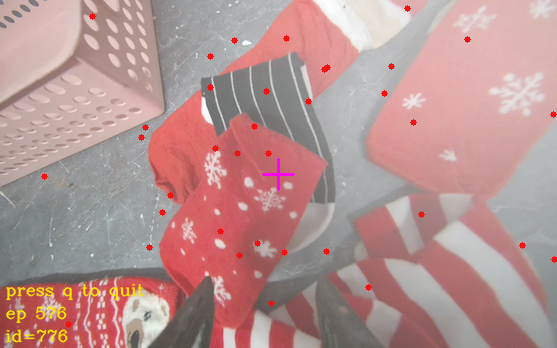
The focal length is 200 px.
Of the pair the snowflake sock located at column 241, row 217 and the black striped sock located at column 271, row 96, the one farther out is the black striped sock.
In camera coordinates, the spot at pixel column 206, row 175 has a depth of 12.1 centimetres.
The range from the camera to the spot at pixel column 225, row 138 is 11.3 centimetres.
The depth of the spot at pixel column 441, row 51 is 11.7 centimetres.
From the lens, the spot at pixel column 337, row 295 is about 7.8 centimetres away.
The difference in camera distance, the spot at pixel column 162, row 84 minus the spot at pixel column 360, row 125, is 5.3 centimetres.
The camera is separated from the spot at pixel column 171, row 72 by 19.8 centimetres.
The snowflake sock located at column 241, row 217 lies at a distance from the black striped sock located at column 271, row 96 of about 7.8 centimetres.
